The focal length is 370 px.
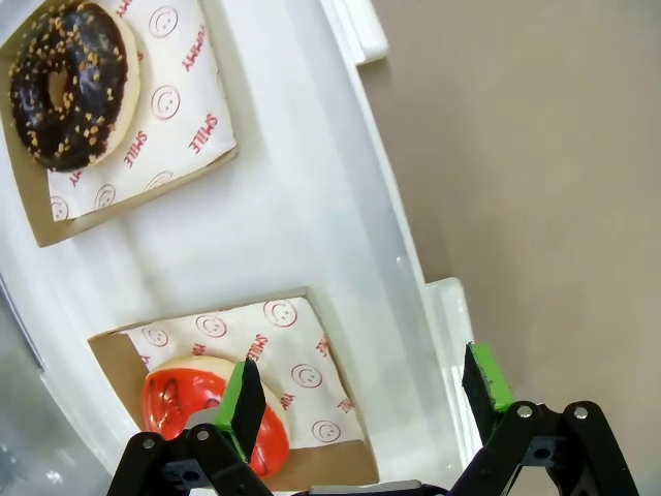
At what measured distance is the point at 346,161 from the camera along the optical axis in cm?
16.1

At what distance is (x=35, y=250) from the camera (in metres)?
0.199

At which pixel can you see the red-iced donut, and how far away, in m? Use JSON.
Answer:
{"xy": [172, 400], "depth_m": 0.186}

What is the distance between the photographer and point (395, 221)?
166 millimetres

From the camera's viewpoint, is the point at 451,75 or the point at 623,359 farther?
the point at 623,359

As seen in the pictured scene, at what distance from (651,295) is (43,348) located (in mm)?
422

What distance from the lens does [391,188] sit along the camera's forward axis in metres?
0.152

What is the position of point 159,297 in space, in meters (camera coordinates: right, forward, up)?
(-0.098, 0.201, -0.025)

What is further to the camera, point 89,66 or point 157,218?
point 157,218

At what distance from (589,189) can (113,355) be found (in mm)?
287

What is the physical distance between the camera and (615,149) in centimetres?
15.3

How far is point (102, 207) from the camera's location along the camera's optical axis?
173 mm

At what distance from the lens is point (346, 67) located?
0.138m

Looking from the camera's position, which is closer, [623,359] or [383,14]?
[383,14]

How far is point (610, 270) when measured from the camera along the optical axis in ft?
0.567

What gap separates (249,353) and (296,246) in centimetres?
7.4

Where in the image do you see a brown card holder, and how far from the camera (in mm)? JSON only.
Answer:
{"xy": [103, 355], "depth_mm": 191}

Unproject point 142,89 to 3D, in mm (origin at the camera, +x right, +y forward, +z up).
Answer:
(-93, 157, 81)

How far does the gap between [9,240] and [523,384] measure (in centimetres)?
35.5
